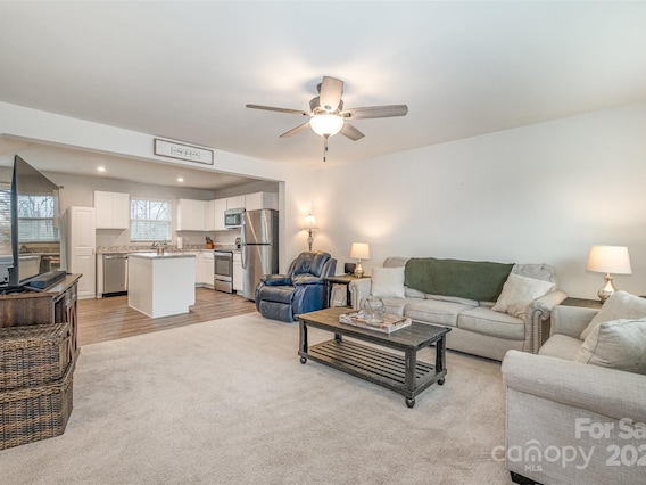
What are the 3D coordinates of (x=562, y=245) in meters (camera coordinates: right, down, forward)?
(2.60, 0.03, 3.36)

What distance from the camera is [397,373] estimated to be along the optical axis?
253cm

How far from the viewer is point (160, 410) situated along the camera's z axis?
2202 mm

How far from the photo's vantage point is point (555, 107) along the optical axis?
10.1 feet

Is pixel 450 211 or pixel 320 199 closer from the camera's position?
pixel 450 211

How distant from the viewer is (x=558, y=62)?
229cm

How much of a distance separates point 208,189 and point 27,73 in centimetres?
584

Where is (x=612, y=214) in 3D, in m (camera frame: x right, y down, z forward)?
(2.89, -0.28, 3.09)

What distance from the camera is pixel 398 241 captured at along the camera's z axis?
4.79m

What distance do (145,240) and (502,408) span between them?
7593mm

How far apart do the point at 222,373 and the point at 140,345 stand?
1.36 metres

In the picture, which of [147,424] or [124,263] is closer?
[147,424]

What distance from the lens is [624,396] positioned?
1.25 meters

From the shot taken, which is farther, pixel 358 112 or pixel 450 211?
pixel 450 211

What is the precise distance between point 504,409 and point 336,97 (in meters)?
2.59

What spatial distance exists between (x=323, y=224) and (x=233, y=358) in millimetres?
3217

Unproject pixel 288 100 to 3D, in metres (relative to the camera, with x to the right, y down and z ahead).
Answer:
(-0.32, -1.33, 2.96)

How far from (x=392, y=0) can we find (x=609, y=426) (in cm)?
229

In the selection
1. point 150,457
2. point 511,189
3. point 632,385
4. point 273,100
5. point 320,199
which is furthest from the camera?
point 320,199

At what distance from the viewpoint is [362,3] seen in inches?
68.5

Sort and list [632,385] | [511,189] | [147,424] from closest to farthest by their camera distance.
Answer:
[632,385] < [147,424] < [511,189]

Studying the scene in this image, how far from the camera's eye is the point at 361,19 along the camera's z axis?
1.87 metres

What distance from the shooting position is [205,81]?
8.64 ft
